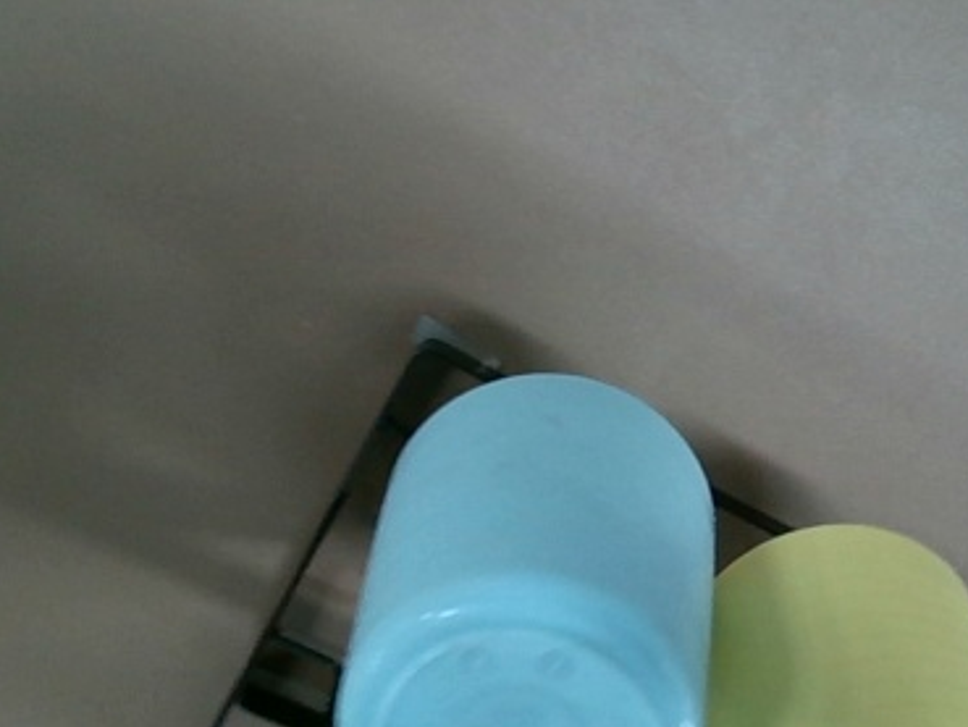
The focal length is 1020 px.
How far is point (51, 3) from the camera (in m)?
0.27
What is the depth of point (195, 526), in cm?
31.4
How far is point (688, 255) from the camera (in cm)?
30.1
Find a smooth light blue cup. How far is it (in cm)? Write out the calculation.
Pixel: (523, 628)
Edges: (357, 604), (707, 662)
Size in the image = sqrt((707 - 357)**2 + (662 - 604)**2) = 355 px
Actual size ~ 6.3 cm
Distance = focal length * actual size / size in the image = 1020 * 6.3 / 355 = 18.1 cm
